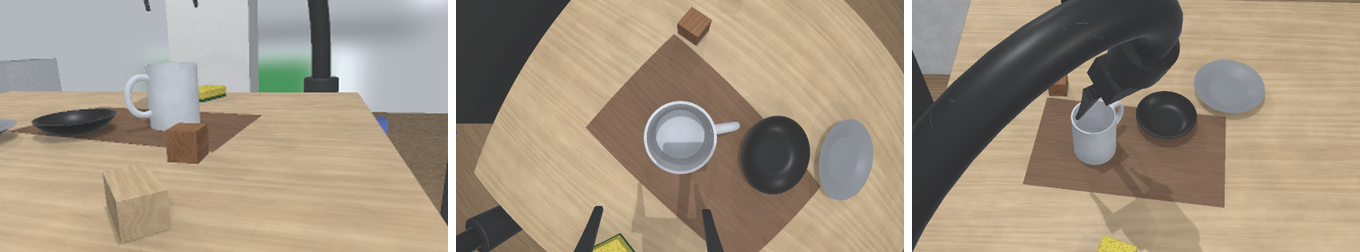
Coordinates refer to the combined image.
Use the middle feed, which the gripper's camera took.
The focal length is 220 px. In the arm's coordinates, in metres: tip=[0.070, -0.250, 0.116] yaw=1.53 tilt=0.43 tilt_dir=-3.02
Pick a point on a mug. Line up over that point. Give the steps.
Mug: pixel (683, 136)
Going straight down, the gripper lands at: (666, 166)
Offset right in the image ≈ 0.023 m
Offset up in the image ≈ 0.045 m
Image right, in the arm's axes = (cos(yaw), sin(yaw)) = (cos(1.53), sin(1.53)) = (0.041, 0.999)
Image up, in the arm's axes = (-sin(yaw), cos(yaw)) = (-0.999, 0.041)
Move = offset right × image right + offset up × image up = 0.023 × (0.041, 0.999) + 0.045 × (-0.999, 0.041) = (-0.044, 0.025) m
New position = tip + move = (0.070, -0.250) + (-0.044, 0.025) = (0.026, -0.225) m
Distance to move = √((-0.044)² + 0.025²) = 0.051 m
Lined up before the move (within 0.02 m)? 0.051 ≥ 0.02, so no
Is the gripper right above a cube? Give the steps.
Cube: pixel (693, 26)
Going straight down, the gripper lands at: (666, 166)
Offset right in the image ≈ 0.037 m
Offset up in the image ≈ 0.201 m
Image right, in the arm's axes = (cos(yaw), sin(yaw)) = (cos(1.53), sin(1.53)) = (0.041, 0.999)
Image up, in the arm's axes = (-sin(yaw), cos(yaw)) = (-0.999, 0.041)
Move = offset right × image right + offset up × image up = 0.037 × (0.041, 0.999) + 0.201 × (-0.999, 0.041) = (-0.199, 0.045) m
New position = tip + move = (0.070, -0.250) + (-0.199, 0.045) = (-0.129, -0.205) m
Distance to move = √((-0.199)² + 0.045²) = 0.204 m
Lined up (within 0.02 m)? 0.204 ≥ 0.02, so no
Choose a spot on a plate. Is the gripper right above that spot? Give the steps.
Plate: pixel (845, 159)
Going straight down, the gripper lands at: (666, 166)
Offset right in the image ≈ 0.321 m
Offset up in the image ≈ 0.011 m
Image right, in the arm's axes = (cos(yaw), sin(yaw)) = (cos(1.53), sin(1.53)) = (0.041, 0.999)
Image up, in the arm's axes = (-sin(yaw), cos(yaw)) = (-0.999, 0.041)
Move = offset right × image right + offset up × image up = 0.321 × (0.041, 0.999) + 0.011 × (-0.999, 0.041) = (0.002, 0.321) m
New position = tip + move = (0.070, -0.250) + (0.002, 0.321) = (0.072, 0.071) m
Distance to move = √(0.002² + 0.321²) = 0.321 m
Lined up (within 0.02 m)? 0.321 ≥ 0.02, so no
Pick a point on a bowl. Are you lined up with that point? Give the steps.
Bowl: pixel (774, 154)
Going straight down, the gripper lands at: (666, 166)
Offset right in the image ≈ 0.167 m
Offset up in the image ≈ 0.021 m
Image right, in the arm's axes = (cos(yaw), sin(yaw)) = (cos(1.53), sin(1.53)) = (0.041, 0.999)
Image up, in the arm's axes = (-sin(yaw), cos(yaw)) = (-0.999, 0.041)
Move = offset right × image right + offset up × image up = 0.167 × (0.041, 0.999) + 0.021 × (-0.999, 0.041) = (-0.014, 0.168) m
New position = tip + move = (0.070, -0.250) + (-0.014, 0.168) = (0.056, -0.082) m
Distance to move = √((-0.014)² + 0.168²) = 0.169 m
Lined up (within 0.02 m)? 0.169 ≥ 0.02, so no
